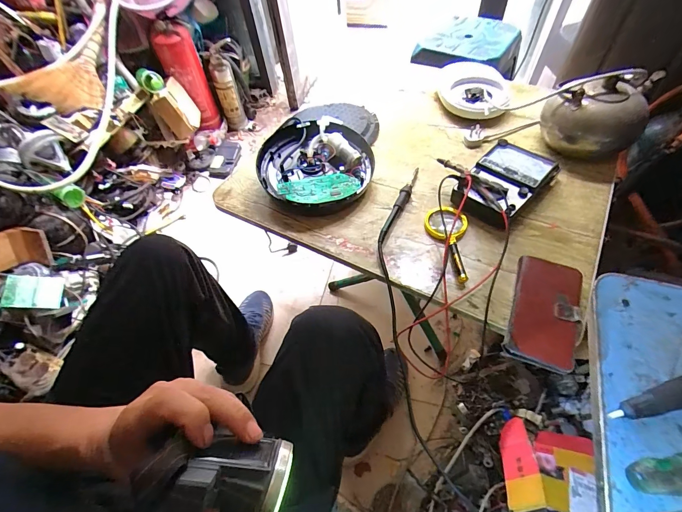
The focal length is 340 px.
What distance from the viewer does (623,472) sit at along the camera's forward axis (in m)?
0.380

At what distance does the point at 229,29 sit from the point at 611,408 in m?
1.989

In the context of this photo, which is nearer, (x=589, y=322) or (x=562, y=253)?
(x=589, y=322)

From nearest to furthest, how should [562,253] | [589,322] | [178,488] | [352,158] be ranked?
[178,488], [589,322], [562,253], [352,158]

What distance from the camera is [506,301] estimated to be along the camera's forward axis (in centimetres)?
49.6

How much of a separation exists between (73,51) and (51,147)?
39.5cm

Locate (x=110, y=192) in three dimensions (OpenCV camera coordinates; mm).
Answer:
(-842, -232, 1260)

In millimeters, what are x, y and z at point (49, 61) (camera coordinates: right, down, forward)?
(-976, -650, 1152)

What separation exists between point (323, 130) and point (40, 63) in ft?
3.692

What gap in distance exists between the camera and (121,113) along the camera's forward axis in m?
1.217

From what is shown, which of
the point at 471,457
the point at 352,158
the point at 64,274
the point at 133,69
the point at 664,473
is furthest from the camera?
the point at 133,69

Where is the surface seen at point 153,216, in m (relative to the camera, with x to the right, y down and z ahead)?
(-0.730, -0.153, 1.341)

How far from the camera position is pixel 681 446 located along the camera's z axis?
39.2 centimetres

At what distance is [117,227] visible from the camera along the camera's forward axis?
121.5cm

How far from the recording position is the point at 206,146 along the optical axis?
1502 millimetres

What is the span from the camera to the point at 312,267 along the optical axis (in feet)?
3.752

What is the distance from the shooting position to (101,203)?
122.9cm

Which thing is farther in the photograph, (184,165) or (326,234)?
(184,165)

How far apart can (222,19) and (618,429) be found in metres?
2.016

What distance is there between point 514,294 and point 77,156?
4.296ft

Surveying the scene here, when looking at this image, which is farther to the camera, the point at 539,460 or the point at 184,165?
the point at 184,165

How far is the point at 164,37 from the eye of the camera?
1267 millimetres

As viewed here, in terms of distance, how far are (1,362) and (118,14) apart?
4.135 ft
